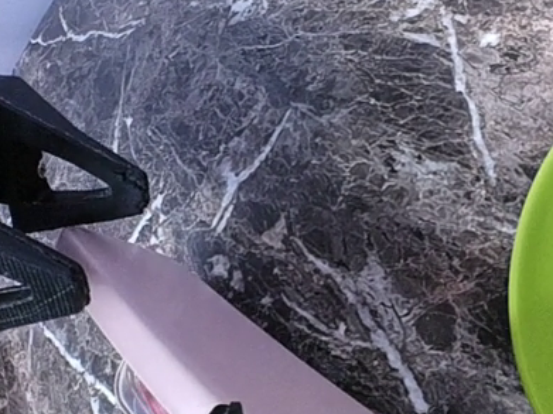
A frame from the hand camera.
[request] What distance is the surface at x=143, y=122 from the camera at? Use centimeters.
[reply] 31.0
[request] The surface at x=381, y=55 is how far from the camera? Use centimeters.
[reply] 20.9
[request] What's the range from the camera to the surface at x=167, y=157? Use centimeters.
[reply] 28.2
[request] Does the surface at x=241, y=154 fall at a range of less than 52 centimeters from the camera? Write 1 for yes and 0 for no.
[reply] 1
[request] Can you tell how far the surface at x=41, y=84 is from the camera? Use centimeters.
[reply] 46.1
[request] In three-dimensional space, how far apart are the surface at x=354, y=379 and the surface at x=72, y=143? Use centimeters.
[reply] 13.6
